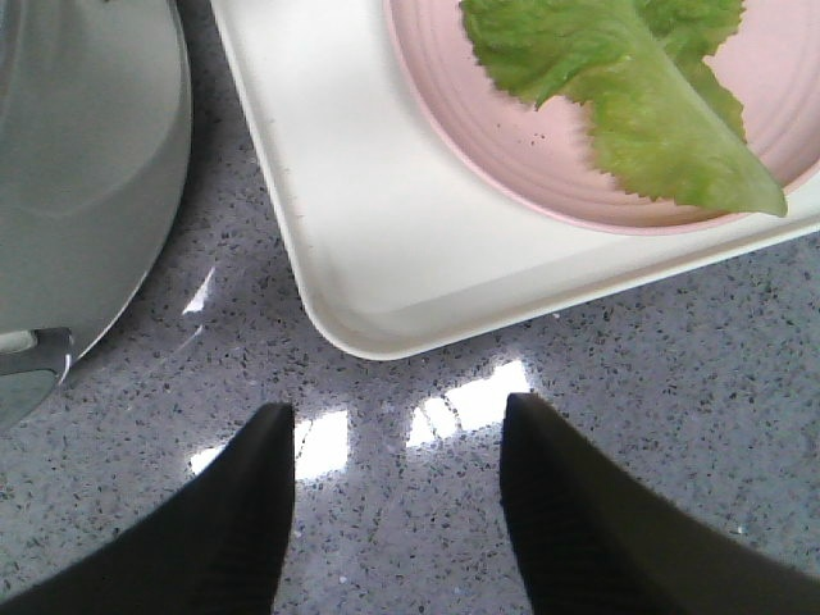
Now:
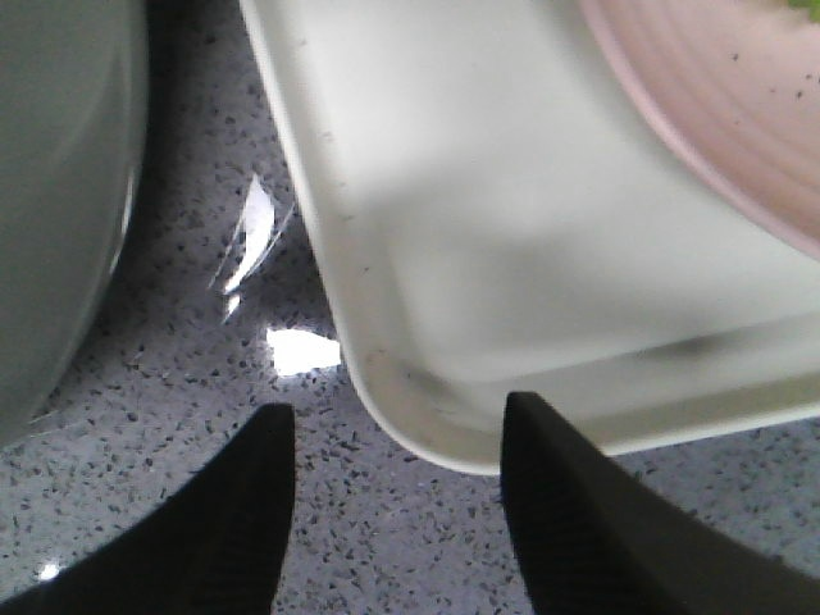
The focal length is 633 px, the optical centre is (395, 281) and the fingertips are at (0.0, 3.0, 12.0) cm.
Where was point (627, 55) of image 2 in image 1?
[440, 122]
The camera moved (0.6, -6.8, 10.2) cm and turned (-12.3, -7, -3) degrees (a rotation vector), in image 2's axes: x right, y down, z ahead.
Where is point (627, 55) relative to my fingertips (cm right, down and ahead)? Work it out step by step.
Match in image 1: (440, 122)
Lens distortion: small
Corrected for the turn = (440, 122) rotated by (12.3, 7, 3) degrees = (539, -33)
Disparity in x = 539 − 627 = -88 px
Pixels from centre = 539 − 395 = 144 px
Depth = (focal length × move right − pixels from centre × move ahead) / disparity = (633 × 0.6 − 144 × 10.2) / (-88) = (379.8 − 1468.8) / (-88) = -1089 / (-88) = 12.4 cm
Right of the camera = (x − centre x) × depth / focal length = (627 − 395) × 12.4 / 633 = 4.5 cm
Down from the camera = (y − centre y) × depth / focal length = (55 − 281) × 12.4 / 633 = -4.4 cm
Offset = (right, down, depth) − fingertips = (4.5, -4.4, 12.4) − (0.0, 3.0, 12.0) = (4.5, -7.4, 0.4) cm
Is that point where the fingertips would close? no
